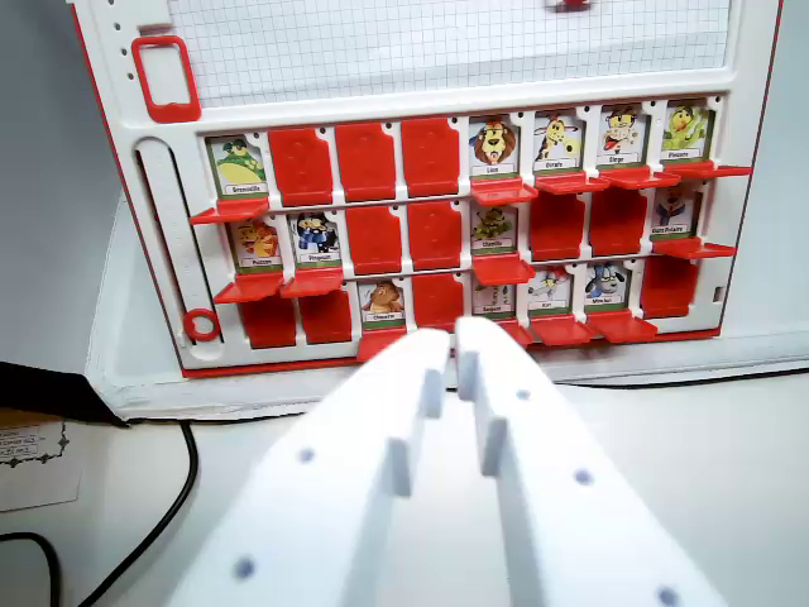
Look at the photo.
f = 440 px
the small printed card at <493, 135> width (cm):
2.4
the small printed card at <493, 135> depth (from camera) (cm):
21.9
